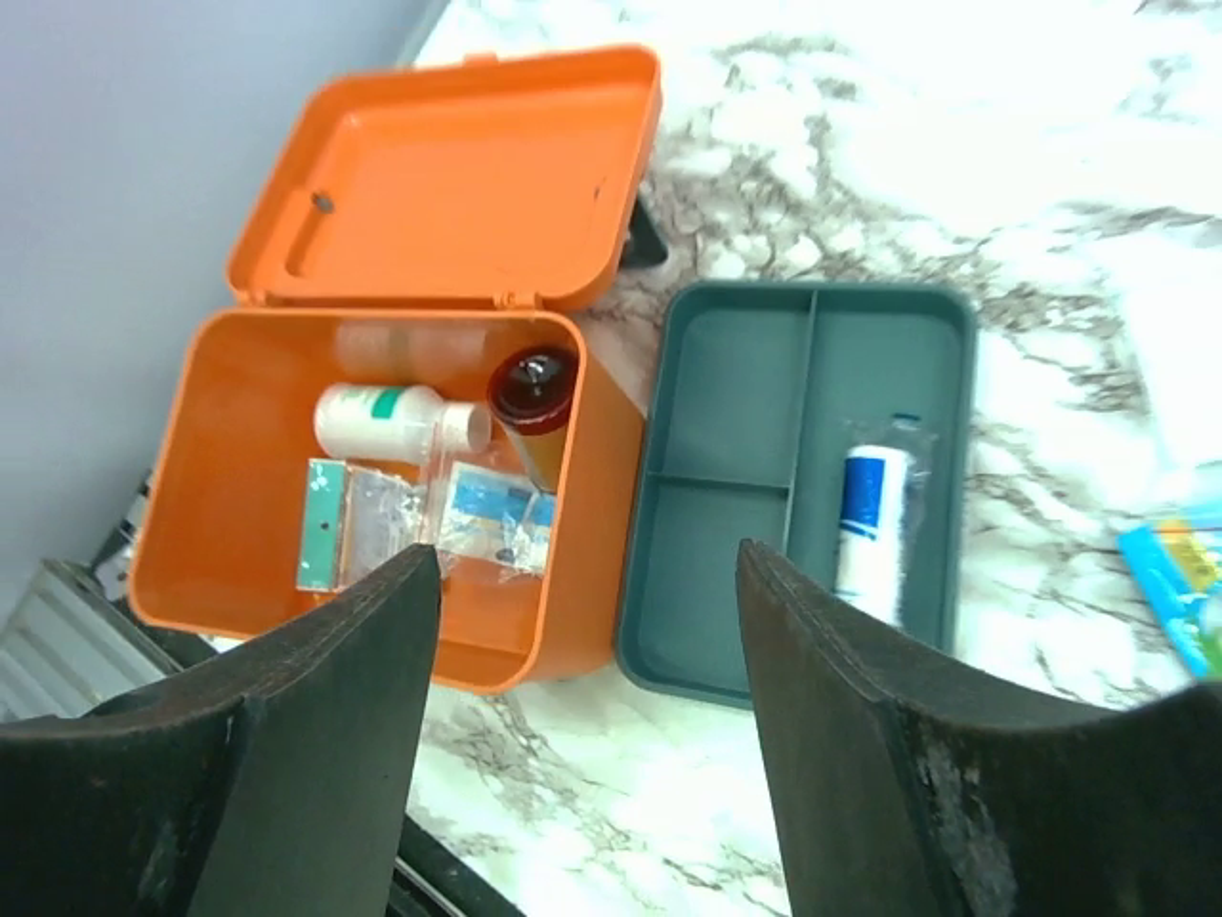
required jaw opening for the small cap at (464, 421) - 28 mm
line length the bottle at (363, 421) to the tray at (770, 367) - 231 mm
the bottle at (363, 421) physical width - 41 mm
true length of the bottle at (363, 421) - 106 mm
